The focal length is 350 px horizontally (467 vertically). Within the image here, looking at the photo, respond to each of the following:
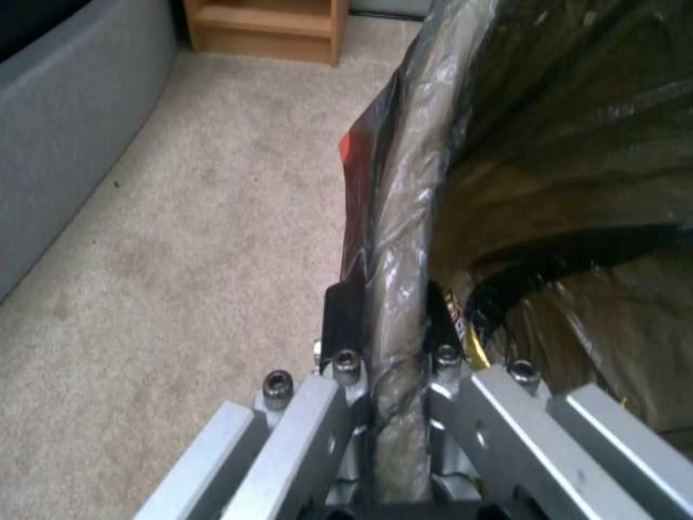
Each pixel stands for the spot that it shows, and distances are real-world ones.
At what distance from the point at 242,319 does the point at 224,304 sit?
0.04m

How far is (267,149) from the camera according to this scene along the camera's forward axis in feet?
2.40

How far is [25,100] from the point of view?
485 mm

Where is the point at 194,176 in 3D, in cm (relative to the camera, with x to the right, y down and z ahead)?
(-28.5, -12.2, 66.5)

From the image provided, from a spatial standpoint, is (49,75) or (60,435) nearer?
(60,435)

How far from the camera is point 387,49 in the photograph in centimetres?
104.1

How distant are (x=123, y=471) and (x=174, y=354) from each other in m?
0.11

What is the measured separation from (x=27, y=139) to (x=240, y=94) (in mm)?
433

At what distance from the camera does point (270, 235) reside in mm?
594

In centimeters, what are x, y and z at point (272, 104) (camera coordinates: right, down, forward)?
(-17.2, -27.7, 82.7)

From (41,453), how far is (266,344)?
25.3cm

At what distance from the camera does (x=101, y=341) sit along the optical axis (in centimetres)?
46.4

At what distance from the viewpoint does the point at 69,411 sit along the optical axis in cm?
41.1

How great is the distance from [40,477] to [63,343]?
0.13 metres

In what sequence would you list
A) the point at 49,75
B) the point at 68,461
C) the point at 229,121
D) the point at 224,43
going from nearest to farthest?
the point at 68,461 → the point at 49,75 → the point at 229,121 → the point at 224,43

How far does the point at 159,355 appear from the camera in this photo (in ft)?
1.51

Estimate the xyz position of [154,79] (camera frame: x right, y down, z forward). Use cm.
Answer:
(-42.0, -30.2, 77.3)

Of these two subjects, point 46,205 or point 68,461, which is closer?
point 68,461

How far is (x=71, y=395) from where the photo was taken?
0.42m

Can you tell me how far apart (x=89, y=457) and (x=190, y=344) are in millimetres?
137

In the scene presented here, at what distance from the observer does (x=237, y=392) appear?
1.443 feet

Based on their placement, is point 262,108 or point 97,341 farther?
point 262,108

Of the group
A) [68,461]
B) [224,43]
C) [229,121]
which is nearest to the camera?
[68,461]
